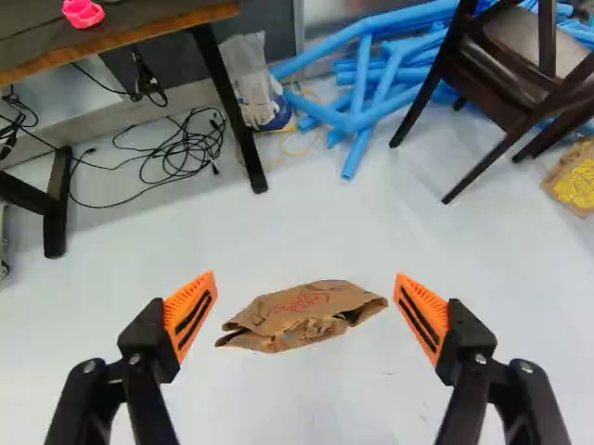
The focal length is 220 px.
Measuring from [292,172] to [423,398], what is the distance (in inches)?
38.03

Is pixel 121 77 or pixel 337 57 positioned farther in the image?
pixel 337 57

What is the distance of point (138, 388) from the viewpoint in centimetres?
9.1

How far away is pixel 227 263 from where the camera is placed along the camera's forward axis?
0.866 m

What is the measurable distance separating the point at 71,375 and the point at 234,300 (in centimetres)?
76.5

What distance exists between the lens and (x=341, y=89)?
1161 mm

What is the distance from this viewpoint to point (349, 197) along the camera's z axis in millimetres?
960

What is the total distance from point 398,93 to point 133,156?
4.276ft

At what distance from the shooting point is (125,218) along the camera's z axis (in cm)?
94.4

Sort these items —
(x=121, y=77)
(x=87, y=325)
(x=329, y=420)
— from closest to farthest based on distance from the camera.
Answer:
(x=329, y=420), (x=87, y=325), (x=121, y=77)

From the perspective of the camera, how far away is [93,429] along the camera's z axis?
8.3 cm

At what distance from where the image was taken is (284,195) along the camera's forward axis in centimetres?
96.9

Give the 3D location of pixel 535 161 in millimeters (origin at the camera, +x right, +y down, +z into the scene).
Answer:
(1080, -327, 1010)

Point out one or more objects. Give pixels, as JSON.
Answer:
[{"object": "black cables", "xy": [177, 153]}]

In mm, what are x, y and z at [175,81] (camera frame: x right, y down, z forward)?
(-612, -709, 1028)

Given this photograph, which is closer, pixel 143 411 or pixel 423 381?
pixel 143 411

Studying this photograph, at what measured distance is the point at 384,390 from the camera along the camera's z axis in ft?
2.338

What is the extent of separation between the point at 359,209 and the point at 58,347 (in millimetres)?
1249
